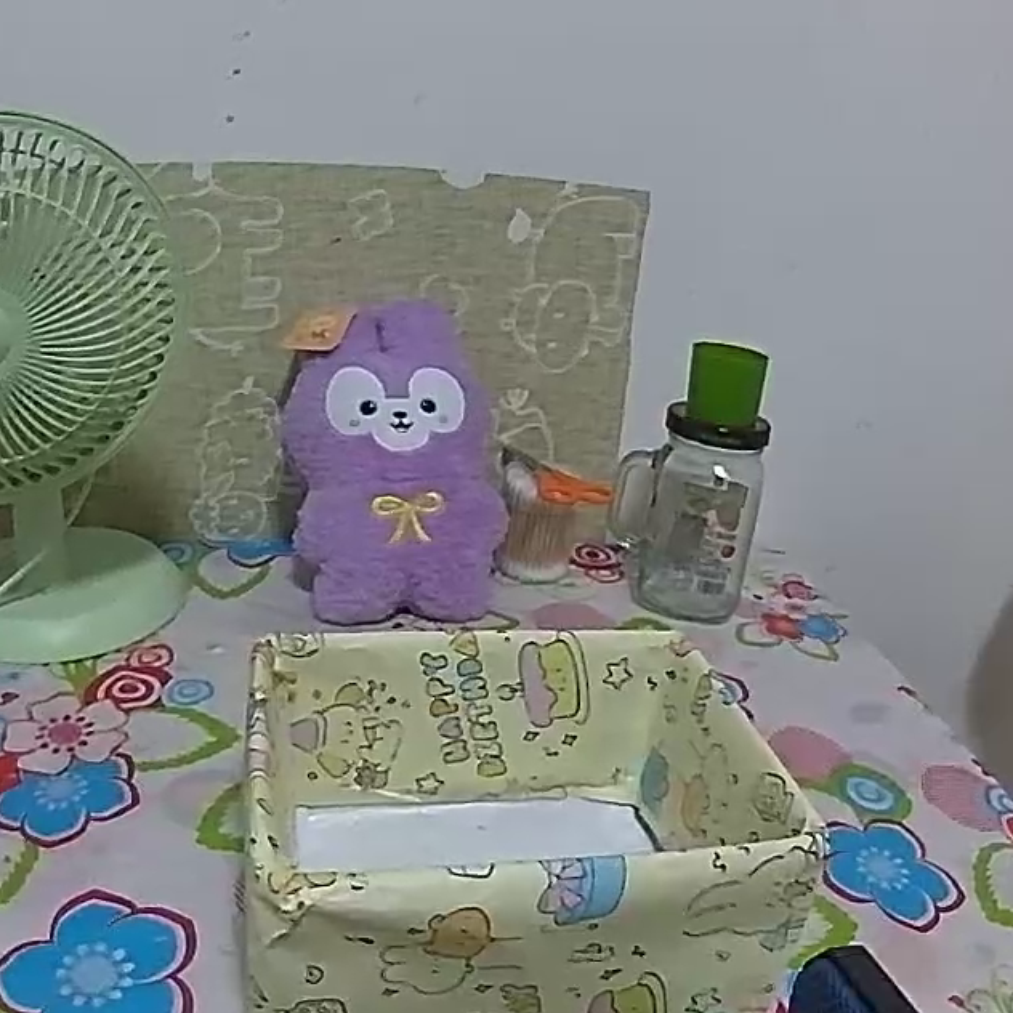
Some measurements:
Q: Tell me if the purple plush seen at (383, 420) is wider than 18 centimetres.
A: no
Q: Pick the farther one: the purple plush seen at (383, 420) or the yellow cartoon-print box seen at (518, 956).
A: the purple plush
Q: Q: distance between the yellow cartoon-print box seen at (518, 956) and the purple plush seen at (383, 420), in cm? Spell it out.
A: forty centimetres
